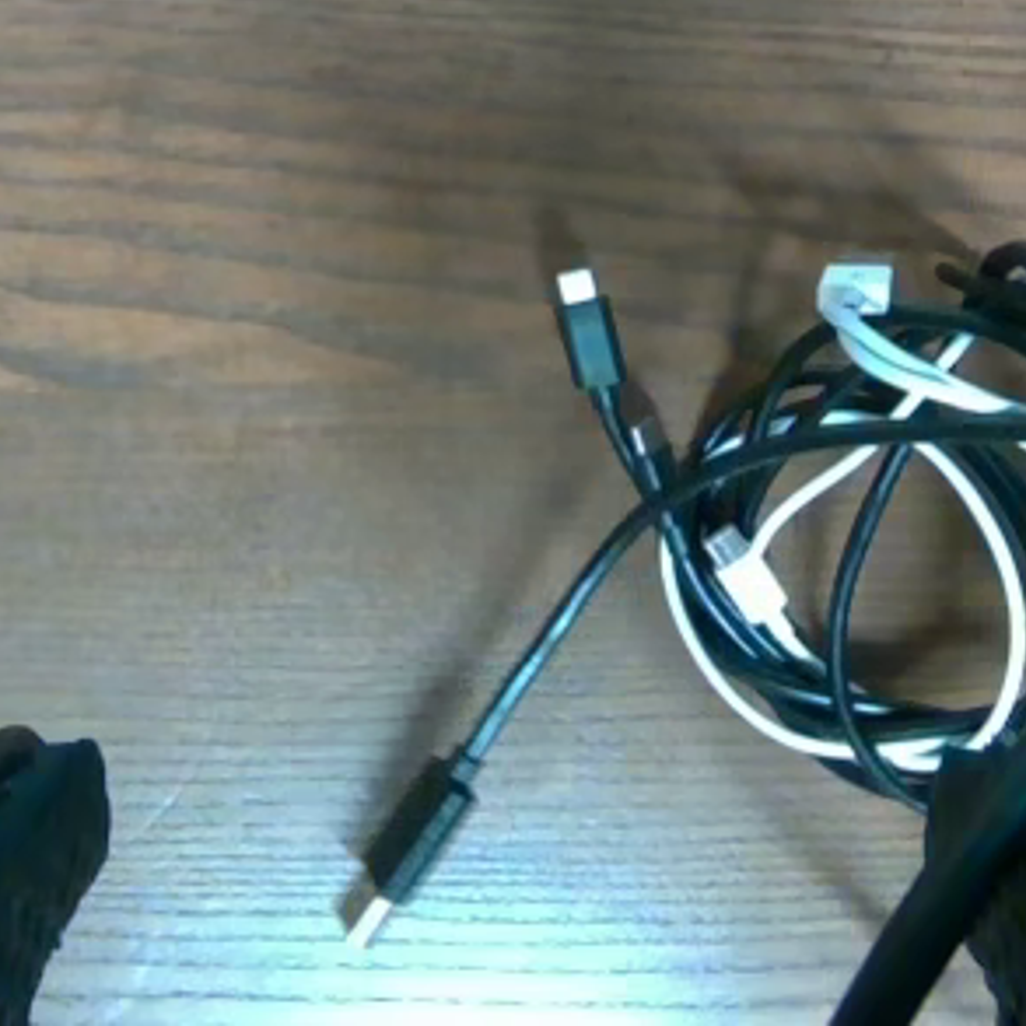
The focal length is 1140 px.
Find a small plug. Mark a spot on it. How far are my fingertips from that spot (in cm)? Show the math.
Where the fingertips would meet: at (512, 799), depth ≈ 9.5 cm
Small plug: at (411, 845), depth ≈ 25.9 cm
Forward = object depth - fingertip depth = 25.9 - 9.5 = 16.4 cm
Right of the fingertips ≈ -2.5 cm
Down from the fingertips ≈ 6.9 cm
Distance = √(forward² + right² + down²) = √(16.4² + (-2.5)² + 6.9²) = 18.0 cm
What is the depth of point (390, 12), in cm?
29.1
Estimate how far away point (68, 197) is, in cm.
27.8
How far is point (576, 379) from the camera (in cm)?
27.7
